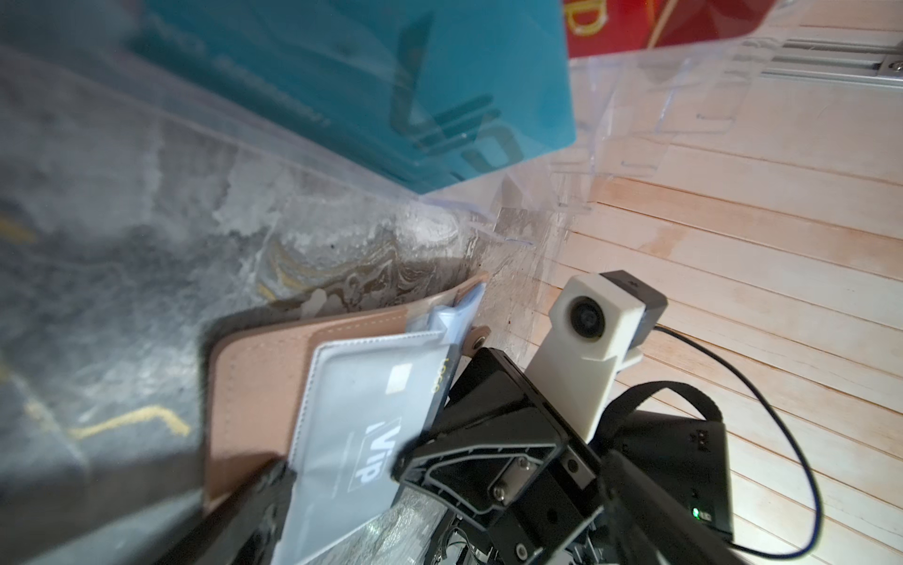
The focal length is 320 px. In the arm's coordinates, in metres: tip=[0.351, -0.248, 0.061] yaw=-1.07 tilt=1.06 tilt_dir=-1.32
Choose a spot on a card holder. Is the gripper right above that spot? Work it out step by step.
Card holder: pixel (258, 382)
Going straight down, the gripper lands at: (354, 410)
Offset right in the picture ~ -0.018 m
Offset up in the picture ~ 0.033 m
Picture right, in the arm's axes = (cos(yaw), sin(yaw)) = (cos(-1.07), sin(-1.07)) = (0.480, -0.877)
Picture up, in the arm's axes = (-sin(yaw), cos(yaw)) = (0.877, 0.480)
Move = offset right * picture right + offset up * picture up = -0.018 * (0.480, -0.877) + 0.033 * (0.877, 0.480) = (0.020, 0.032) m
Goal = tip + move = (0.351, -0.248) + (0.020, 0.032) = (0.371, -0.216) m
Length of the move = sqrt(0.020**2 + 0.032**2) = 0.038 m
Lined up (within 0.02 m)? 0.038 >= 0.02, so no
